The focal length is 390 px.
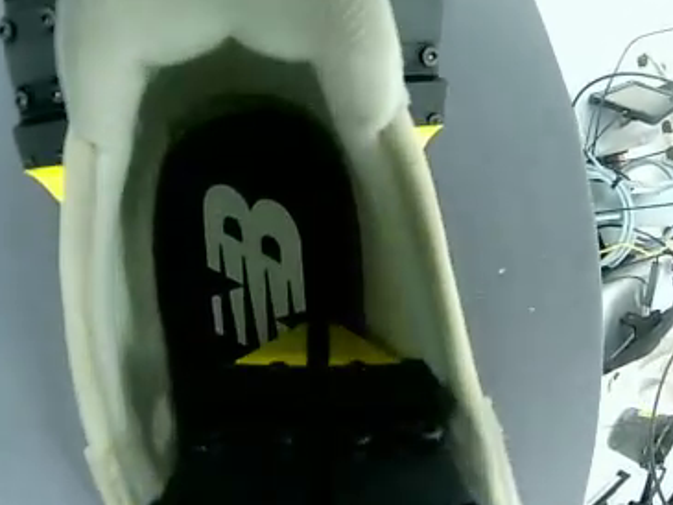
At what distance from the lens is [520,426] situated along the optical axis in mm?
181

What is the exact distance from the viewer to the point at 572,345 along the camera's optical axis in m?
0.188

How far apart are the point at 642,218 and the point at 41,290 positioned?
1042 millimetres

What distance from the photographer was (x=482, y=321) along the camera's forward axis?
17.0 centimetres

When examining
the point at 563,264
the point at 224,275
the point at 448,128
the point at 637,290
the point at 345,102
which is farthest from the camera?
the point at 637,290

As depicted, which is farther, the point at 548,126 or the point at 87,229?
the point at 548,126

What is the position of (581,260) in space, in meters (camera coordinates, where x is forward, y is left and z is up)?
(0.187, -0.137, -0.010)

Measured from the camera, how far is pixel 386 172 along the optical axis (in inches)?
2.53

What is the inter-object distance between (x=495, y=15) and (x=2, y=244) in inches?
10.46

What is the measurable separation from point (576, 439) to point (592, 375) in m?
0.046

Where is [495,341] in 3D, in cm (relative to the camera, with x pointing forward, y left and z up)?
(17.2, -7.5, -4.5)

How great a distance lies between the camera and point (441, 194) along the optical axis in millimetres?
162

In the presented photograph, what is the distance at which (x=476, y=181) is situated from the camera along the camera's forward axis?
16.6cm

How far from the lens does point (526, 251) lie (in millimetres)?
175

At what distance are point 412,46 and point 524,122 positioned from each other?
0.370ft

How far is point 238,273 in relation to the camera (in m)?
0.114
